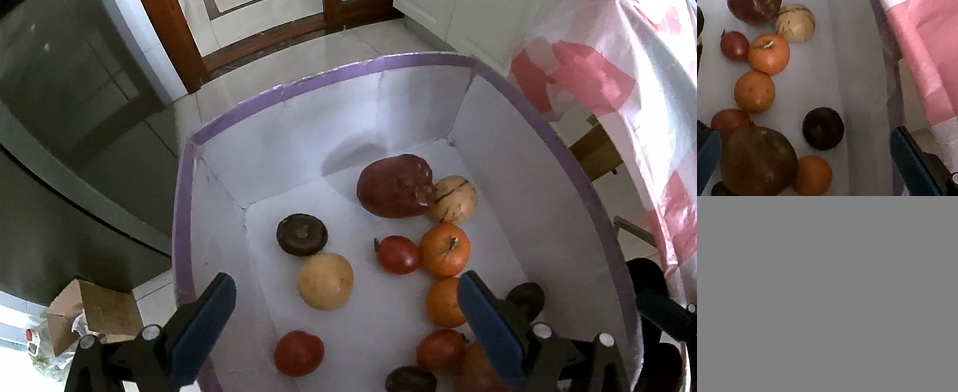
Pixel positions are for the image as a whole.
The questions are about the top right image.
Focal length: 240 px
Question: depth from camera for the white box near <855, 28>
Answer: 0.222 metres.

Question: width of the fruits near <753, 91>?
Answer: 0.041 metres.

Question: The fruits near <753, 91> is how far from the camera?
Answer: 0.225 metres.

